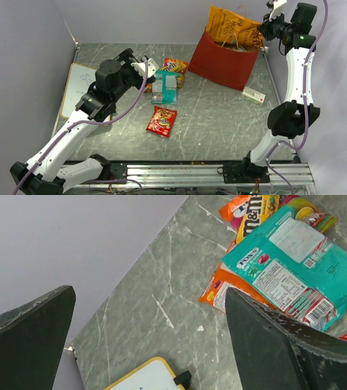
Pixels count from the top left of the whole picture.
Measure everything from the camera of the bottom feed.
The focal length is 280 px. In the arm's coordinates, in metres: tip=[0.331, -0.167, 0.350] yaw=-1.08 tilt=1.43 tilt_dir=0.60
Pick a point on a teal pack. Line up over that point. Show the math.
Teal pack: pixel (301, 266)
Spot straight below the gripper: (315, 369)
Error right in the image: about 0.025 m, after correcting for the viewing angle (in raw pixels, the point is left of the landing spot)
Error up in the image: about 0.130 m
Image right, in the arm's axes = (cos(yaw), sin(yaw)) = (cos(-1.08), sin(-1.08)) = (0.471, -0.882)
Image up, in the arm's axes = (-sin(yaw), cos(yaw)) = (0.882, 0.471)
Move = error right * image right + error up * image up = 0.025 * (0.471, -0.882) + 0.130 * (0.882, 0.471) = (0.126, 0.039) m
New position = tip + move = (0.331, -0.167) + (0.126, 0.039) = (0.457, -0.128) m
Length of the move = sqrt(0.126^2 + 0.039^2) = 0.132 m
Lined up before moving (within 0.02 m)? 0.132 >= 0.02, so no
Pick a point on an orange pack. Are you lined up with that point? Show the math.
Orange pack: pixel (220, 290)
Spot straight below the gripper: (315, 369)
Error right in the image: about -0.109 m
Error up in the image: about 0.133 m
Image right, in the arm's axes = (cos(yaw), sin(yaw)) = (cos(-1.08), sin(-1.08)) = (0.471, -0.882)
Image up, in the arm's axes = (-sin(yaw), cos(yaw)) = (0.882, 0.471)
Move = error right * image right + error up * image up = -0.109 * (0.471, -0.882) + 0.133 * (0.882, 0.471) = (0.066, 0.159) m
New position = tip + move = (0.331, -0.167) + (0.066, 0.159) = (0.397, -0.008) m
Length of the move = sqrt(0.066^2 + 0.159^2) = 0.172 m
Lined up (within 0.02 m)? 0.172 >= 0.02, so no
